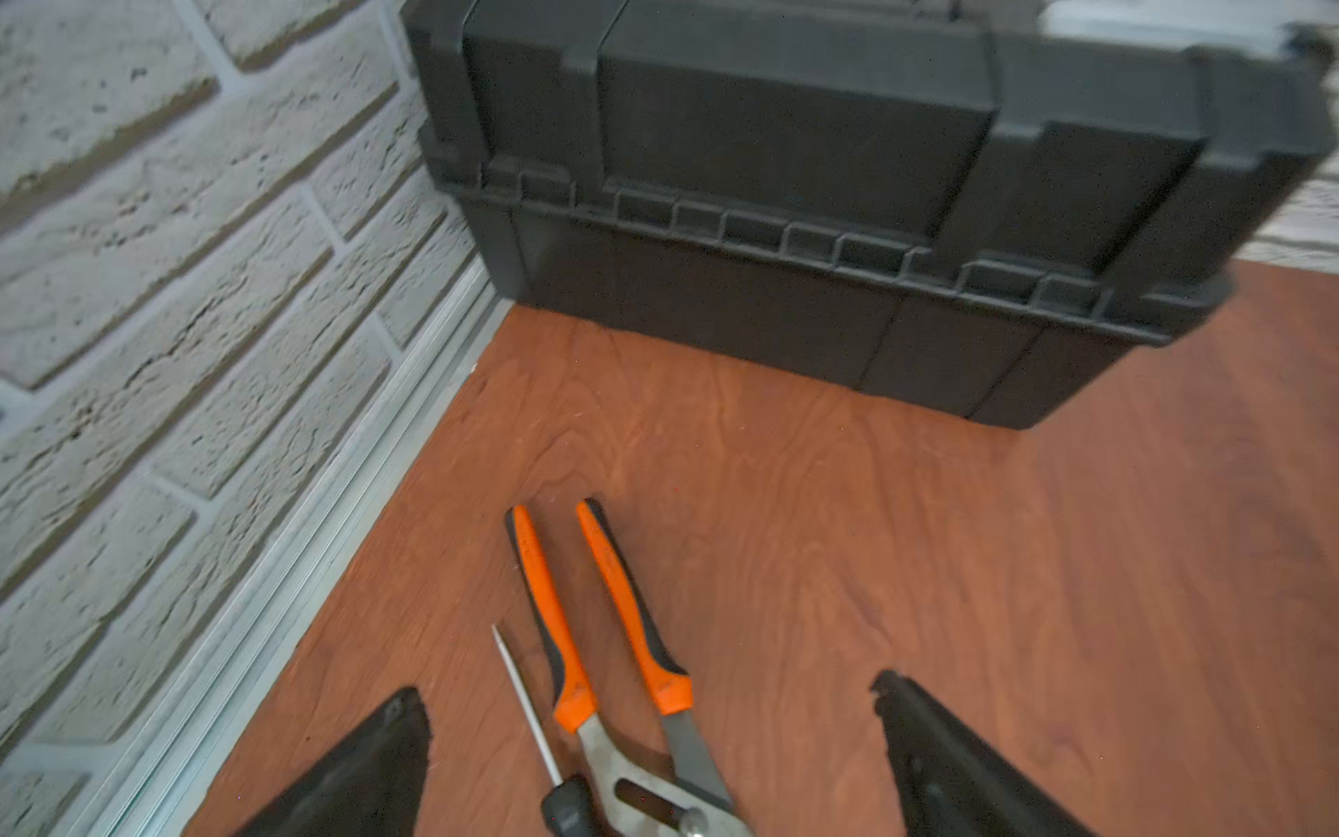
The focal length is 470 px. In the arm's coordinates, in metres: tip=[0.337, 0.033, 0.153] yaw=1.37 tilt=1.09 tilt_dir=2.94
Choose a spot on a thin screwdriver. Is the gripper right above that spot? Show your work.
Thin screwdriver: pixel (529, 702)
Where the gripper would land: (659, 750)
Gap right in the image ≈ -0.064 m
Gap up in the image ≈ 0.020 m
Image right, in the arm's axes = (cos(yaw), sin(yaw)) = (cos(1.37), sin(1.37)) = (0.199, 0.980)
Image up, in the arm's axes = (-sin(yaw), cos(yaw)) = (-0.980, 0.199)
Move = gap right * image right + gap up * image up = -0.064 * (0.199, 0.980) + 0.020 * (-0.980, 0.199) = (-0.032, -0.059) m
Target = tip + move = (0.337, 0.033) + (-0.032, -0.059) = (0.305, -0.026) m
Distance to move = sqrt((-0.032)^2 + (-0.059)^2) = 0.067 m
Lined up (within 0.02 m)? 0.067 >= 0.02, so no
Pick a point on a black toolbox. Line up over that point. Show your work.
Black toolbox: pixel (832, 217)
Where the gripper would land: (659, 750)
Gap right in the image ≈ 0.086 m
Gap up in the image ≈ 0.200 m
Image right, in the arm's axes = (cos(yaw), sin(yaw)) = (cos(1.37), sin(1.37)) = (0.199, 0.980)
Image up, in the arm's axes = (-sin(yaw), cos(yaw)) = (-0.980, 0.199)
Move = gap right * image right + gap up * image up = 0.086 * (0.199, 0.980) + 0.200 * (-0.980, 0.199) = (-0.179, 0.124) m
Target = tip + move = (0.337, 0.033) + (-0.179, 0.124) = (0.158, 0.157) m
Distance to move = sqrt((-0.179)^2 + 0.124^2) = 0.218 m
Already lined up (within 0.02 m)? 0.218 >= 0.02, so no
